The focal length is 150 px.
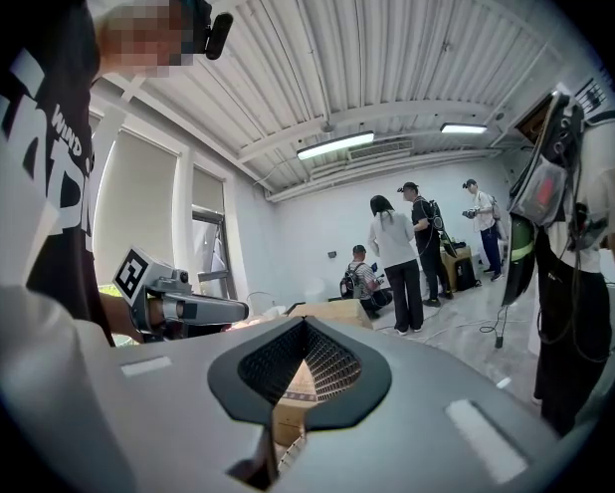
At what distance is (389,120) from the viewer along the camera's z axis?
1715mm

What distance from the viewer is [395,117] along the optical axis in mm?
1645

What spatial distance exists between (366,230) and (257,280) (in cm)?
223.6

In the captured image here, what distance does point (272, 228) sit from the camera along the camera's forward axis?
302.1 cm

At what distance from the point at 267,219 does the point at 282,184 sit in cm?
96.1

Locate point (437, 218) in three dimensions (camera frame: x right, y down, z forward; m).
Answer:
(1.638, -0.347, 1.534)

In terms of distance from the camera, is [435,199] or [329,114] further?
[435,199]

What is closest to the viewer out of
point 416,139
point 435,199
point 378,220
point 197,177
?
point 378,220

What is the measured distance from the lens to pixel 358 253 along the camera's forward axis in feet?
6.83

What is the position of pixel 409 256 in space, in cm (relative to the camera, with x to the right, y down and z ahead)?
(99.4, 10.0, 130.4)

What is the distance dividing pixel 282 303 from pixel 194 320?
2770 millimetres

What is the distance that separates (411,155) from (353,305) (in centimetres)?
326.8

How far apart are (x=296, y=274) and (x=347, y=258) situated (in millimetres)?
1136

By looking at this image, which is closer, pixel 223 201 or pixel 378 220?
pixel 378 220

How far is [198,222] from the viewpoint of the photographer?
1728mm

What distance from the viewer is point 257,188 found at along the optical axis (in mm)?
2751

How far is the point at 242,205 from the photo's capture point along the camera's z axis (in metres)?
2.19

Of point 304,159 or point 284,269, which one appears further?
point 284,269

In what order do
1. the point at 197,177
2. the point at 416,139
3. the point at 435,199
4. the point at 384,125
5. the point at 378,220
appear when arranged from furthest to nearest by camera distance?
1. the point at 435,199
2. the point at 416,139
3. the point at 384,125
4. the point at 197,177
5. the point at 378,220

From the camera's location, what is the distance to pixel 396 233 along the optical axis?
1.35m

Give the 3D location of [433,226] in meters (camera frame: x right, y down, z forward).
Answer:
(1.571, -0.244, 1.548)

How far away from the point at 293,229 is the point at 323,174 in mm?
1307

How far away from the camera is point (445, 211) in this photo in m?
2.40
